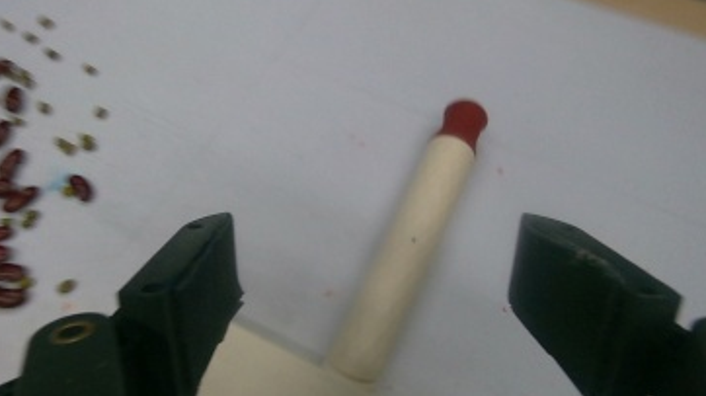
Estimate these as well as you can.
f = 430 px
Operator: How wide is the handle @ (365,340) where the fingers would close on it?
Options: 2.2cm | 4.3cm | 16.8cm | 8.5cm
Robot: 2.2cm
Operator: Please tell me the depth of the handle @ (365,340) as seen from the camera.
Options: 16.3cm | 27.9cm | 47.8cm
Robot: 16.3cm
